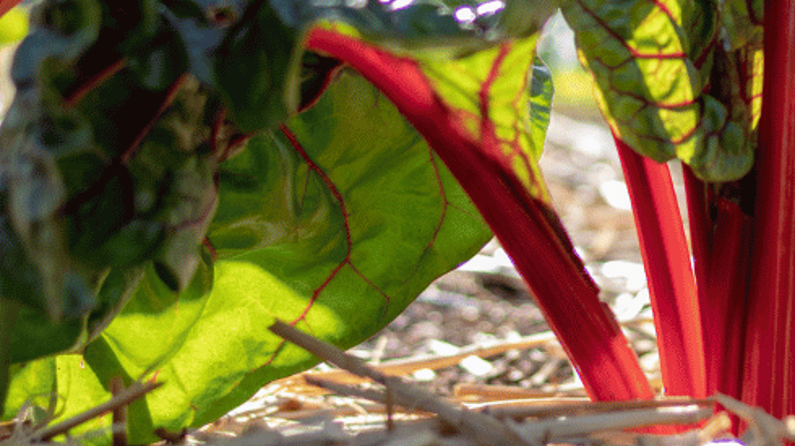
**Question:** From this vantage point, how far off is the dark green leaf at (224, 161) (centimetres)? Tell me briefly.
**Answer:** Looks like 52.0 centimetres.

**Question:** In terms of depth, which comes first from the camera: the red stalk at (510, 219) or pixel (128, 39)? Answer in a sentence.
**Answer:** Pixel (128, 39) is closer to the camera.

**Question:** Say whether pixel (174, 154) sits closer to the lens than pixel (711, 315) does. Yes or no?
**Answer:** Yes

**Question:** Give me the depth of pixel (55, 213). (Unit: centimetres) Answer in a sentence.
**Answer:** Pixel (55, 213) sits about 45.7 centimetres away.

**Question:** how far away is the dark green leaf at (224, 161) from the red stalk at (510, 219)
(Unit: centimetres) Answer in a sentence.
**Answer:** I'd say 8.4 centimetres.

